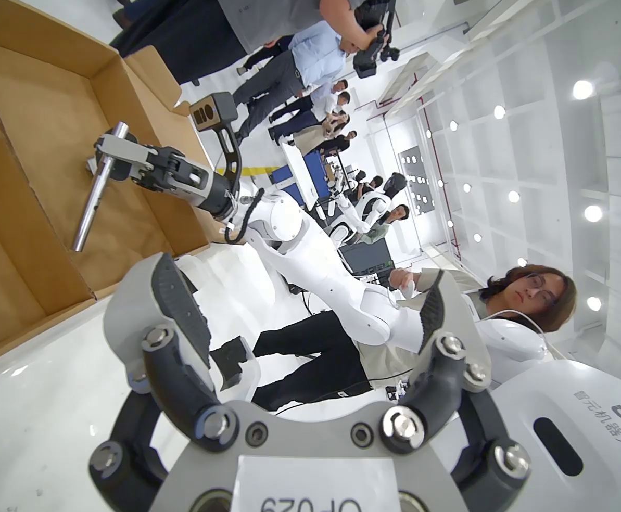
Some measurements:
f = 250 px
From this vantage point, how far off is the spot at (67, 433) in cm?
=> 20cm
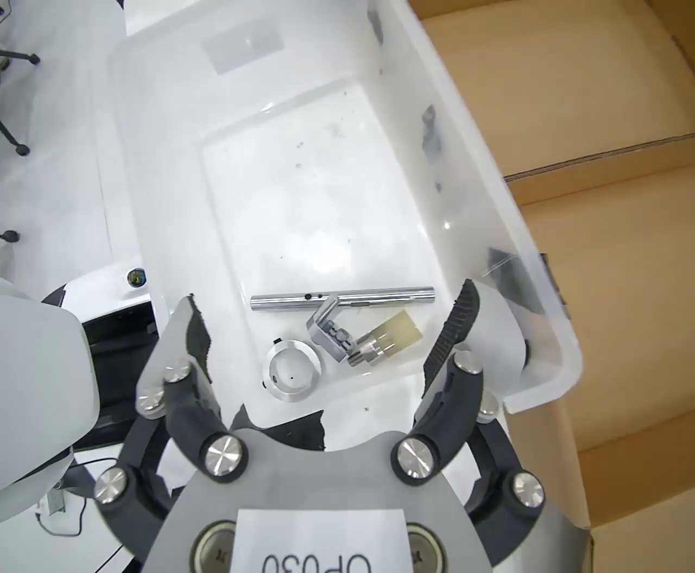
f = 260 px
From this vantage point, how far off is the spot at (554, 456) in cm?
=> 15cm
